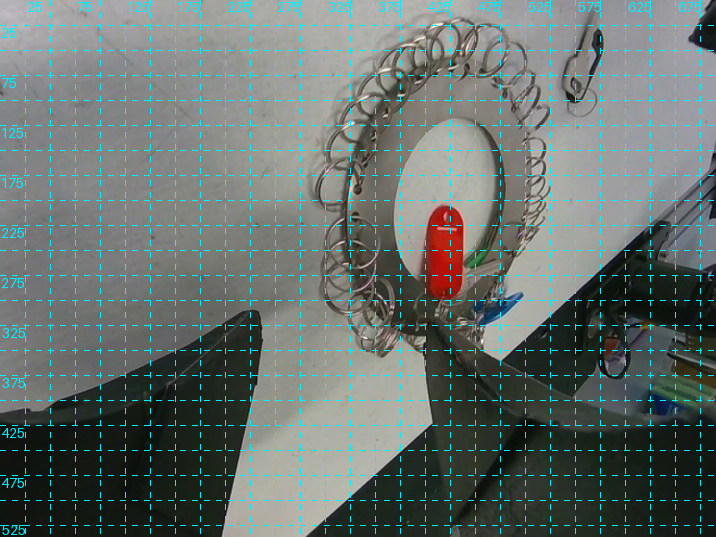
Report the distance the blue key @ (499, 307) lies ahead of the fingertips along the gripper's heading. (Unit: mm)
about 75 mm
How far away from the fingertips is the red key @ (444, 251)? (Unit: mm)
about 96 mm
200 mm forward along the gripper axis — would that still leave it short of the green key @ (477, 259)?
no
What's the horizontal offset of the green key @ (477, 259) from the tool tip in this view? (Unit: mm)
right: 75 mm
